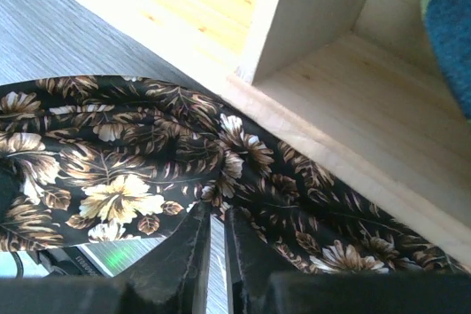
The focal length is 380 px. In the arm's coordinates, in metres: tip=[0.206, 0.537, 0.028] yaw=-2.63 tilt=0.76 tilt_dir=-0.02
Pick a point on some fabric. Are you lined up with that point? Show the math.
Fabric: at (122, 147)
Where the gripper would land if lowered vertically: (235, 198)
Gap right in the picture: about -0.022 m
Gap up in the picture: about 0.031 m
Picture right, in the arm's axes = (cos(yaw), sin(yaw)) = (cos(-2.63), sin(-2.63)) = (-0.872, -0.490)
Picture up, in the arm's axes = (-sin(yaw), cos(yaw)) = (0.490, -0.872)
Move = gap right * picture right + gap up * picture up = -0.022 * (-0.872, -0.490) + 0.031 * (0.490, -0.872) = (0.034, -0.016) m
New position = tip + move = (0.206, 0.537) + (0.034, -0.016) = (0.240, 0.521) m
Distance to move = sqrt(0.034^2 + (-0.016)^2) = 0.038 m
Lined up (within 0.02 m)? 0.038 >= 0.02, so no
